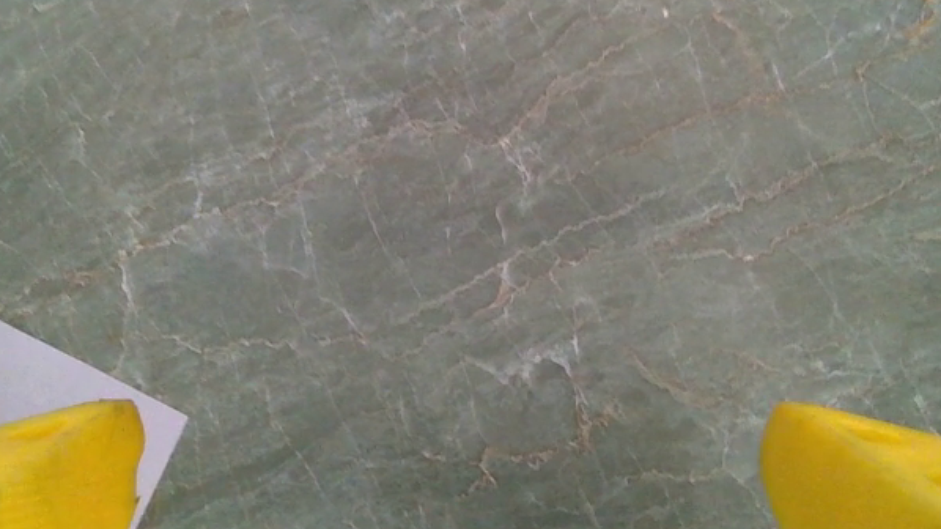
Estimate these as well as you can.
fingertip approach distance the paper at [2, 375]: 10 centimetres
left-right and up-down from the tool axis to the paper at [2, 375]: 16 centimetres to the left, 8 centimetres down
